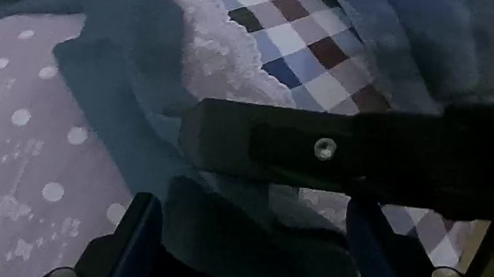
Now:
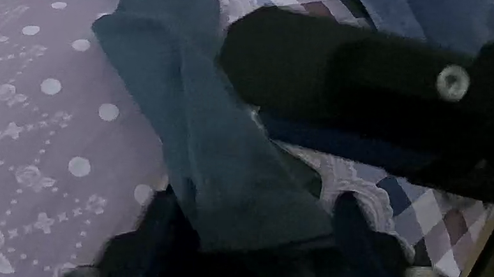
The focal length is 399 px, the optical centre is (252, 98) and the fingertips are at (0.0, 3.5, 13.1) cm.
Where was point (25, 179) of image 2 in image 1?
[3, 210]
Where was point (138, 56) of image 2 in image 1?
[100, 78]
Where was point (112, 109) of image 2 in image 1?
[80, 133]
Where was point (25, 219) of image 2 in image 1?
[6, 247]
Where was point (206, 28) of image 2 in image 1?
[171, 41]
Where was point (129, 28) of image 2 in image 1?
[91, 50]
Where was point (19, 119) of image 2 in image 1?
out of view
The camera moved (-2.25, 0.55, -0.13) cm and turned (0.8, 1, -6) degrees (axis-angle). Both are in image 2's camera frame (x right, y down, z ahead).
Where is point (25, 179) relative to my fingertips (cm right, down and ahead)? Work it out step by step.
Same point in image 1: (3, 210)
Lens distortion: too large to triangulate
Depth by eye ≈ 14.7 cm
Right of the camera ≈ -9.7 cm
Down from the camera ≈ 3.4 cm
From the fingertips = (right, down, depth) − fingertips = (-9.7, 3.4, 14.7) − (0.0, 3.5, 13.1) = (-9.7, -0.1, 1.6) cm
Between the fingers? no
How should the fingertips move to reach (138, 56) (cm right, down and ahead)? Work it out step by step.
Same point in image 1: (100, 78)
Lens distortion: too large to triangulate
Depth by eye ≈ 19.6 cm
Right of the camera ≈ -5.8 cm
Down from the camera ≈ -2.2 cm
From the fingertips = (right, down, depth) − fingertips = (-5.8, -2.2, 19.6) − (0.0, 3.5, 13.1) = (-5.8, -5.7, 6.5) cm
Between the fingers? no
